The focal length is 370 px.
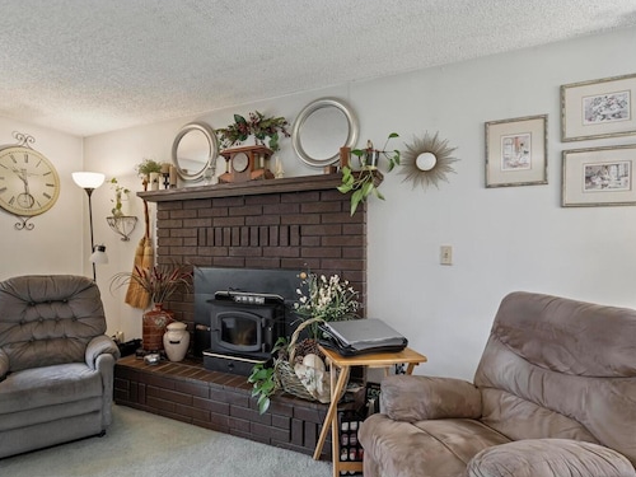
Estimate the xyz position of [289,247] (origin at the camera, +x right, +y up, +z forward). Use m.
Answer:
(-0.22, -0.07, 2.76)

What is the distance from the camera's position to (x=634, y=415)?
1291 millimetres

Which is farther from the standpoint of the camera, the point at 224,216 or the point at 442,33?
the point at 224,216

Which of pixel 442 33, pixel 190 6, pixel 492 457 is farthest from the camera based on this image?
pixel 442 33

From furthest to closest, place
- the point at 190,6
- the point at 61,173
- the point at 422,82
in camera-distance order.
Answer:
the point at 61,173 → the point at 422,82 → the point at 190,6

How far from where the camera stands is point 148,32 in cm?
196

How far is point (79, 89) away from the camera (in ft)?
8.63

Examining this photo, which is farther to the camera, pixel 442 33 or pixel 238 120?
pixel 238 120

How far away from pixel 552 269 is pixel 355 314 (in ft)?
3.91

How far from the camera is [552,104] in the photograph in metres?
2.24

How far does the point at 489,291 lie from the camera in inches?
92.0

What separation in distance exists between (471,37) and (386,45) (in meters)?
0.46

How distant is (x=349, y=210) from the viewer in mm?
2593

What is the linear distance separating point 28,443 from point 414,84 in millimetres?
3238

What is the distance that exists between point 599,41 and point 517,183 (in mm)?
847

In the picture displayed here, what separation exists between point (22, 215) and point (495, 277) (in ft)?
12.7

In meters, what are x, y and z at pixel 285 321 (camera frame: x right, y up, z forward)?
(-0.25, -0.61, 2.72)

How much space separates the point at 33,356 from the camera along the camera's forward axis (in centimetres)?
240

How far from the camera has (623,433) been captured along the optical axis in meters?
1.29

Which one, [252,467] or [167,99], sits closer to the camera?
[252,467]

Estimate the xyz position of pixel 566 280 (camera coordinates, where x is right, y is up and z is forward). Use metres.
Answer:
(1.40, -0.24, 2.19)

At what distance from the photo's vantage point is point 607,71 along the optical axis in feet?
7.04

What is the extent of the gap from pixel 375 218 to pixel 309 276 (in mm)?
617
